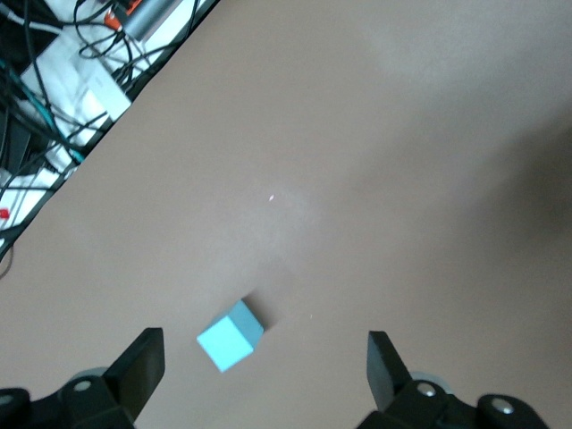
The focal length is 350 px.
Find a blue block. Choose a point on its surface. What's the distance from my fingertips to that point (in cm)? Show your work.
Where the fingertips would meet: pixel (267, 349), depth: about 16.4 cm
Blue block: pixel (231, 337), depth: about 46.3 cm
Forward = object depth - fingertip depth = 46.3 - 16.4 = 29.9 cm
Right of the fingertips: about -6.7 cm
Down from the fingertips: about 9.7 cm
Straight-line distance = sqrt(forward^2 + right^2 + down^2) = sqrt(29.9^2 + (-6.7)^2 + 9.7^2) = 32.1 cm
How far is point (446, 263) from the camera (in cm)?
46.1
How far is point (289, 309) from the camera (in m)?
0.51
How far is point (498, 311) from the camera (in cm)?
45.8
